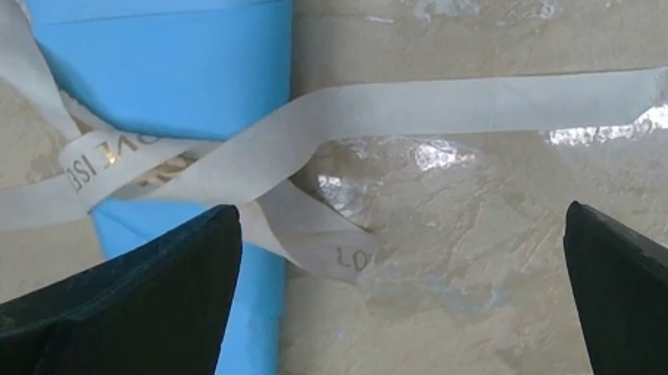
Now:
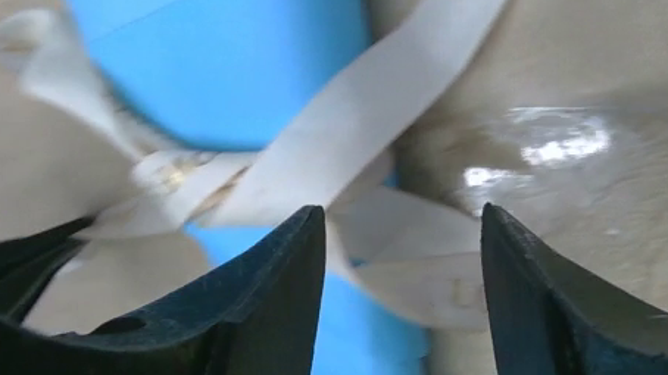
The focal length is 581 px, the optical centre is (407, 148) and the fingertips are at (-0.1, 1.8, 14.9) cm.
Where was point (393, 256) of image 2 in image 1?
[283, 230]
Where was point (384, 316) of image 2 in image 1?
[270, 276]
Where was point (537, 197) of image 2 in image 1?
[384, 198]
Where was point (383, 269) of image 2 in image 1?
[285, 238]
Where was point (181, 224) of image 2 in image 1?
[108, 194]
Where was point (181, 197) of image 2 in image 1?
[117, 171]
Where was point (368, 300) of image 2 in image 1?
[270, 260]
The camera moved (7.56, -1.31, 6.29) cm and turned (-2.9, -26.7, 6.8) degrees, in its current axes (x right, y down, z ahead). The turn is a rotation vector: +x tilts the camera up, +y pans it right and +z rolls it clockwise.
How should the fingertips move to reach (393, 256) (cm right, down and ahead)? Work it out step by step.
Match in image 1: (283, 230)
Lens distortion: small
Corrected for the turn = (283, 230) rotated by (2.9, 26.7, -6.8) degrees = (567, 198)
Disparity in x = 567 - 393 = 174 px
Pixels from centre = 567 - 407 = 160 px
Depth = (focal length · move right - pixels from centre · move ahead) / disparity = (581 · 7.56 - 160 · 6.29) / 174 = (4392.36 - 1006.4) / 174 = 3385.96 / 174 = 19.5 cm
Right of the camera = (x - centre x) · depth / focal length = (393 - 407) · 19.5 / 581 = -0.5 cm
Down from the camera = (y - centre y) · depth / focal length = (256 - 148) · 19.5 / 581 = 3.6 cm
Offset = (right, down, depth) - fingertips = (-0.5, 3.6, 19.5) - (-0.1, 1.8, 14.9) = (-0.4, 1.8, 4.6) cm
Would the fingertips close on that exact spot? no
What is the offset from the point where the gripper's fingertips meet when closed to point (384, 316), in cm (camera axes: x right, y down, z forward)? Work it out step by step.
Match in image 1: (270, 276)
Lens distortion: small
Corrected for the turn = (270, 276) rotated by (2.9, 26.7, -6.8) degrees = (560, 245)
Disparity in x = 560 - 384 = 176 px
Pixels from centre = 560 - 407 = 153 px
Depth = (focal length · move right - pixels from centre · move ahead) / disparity = (581 · 7.56 - 153 · 6.29) / 176 = (4392.36 - 962.37) / 176 = 3429.99 / 176 = 19.5 cm
Right of the camera = (x - centre x) · depth / focal length = (384 - 407) · 19.5 / 581 = -0.8 cm
Down from the camera = (y - centre y) · depth / focal length = (316 - 148) · 19.5 / 581 = 5.6 cm
Offset = (right, down, depth) - fingertips = (-0.8, 5.6, 19.5) - (-0.1, 1.8, 14.9) = (-0.7, 3.8, 4.6) cm
Would the fingertips close on that exact spot? no
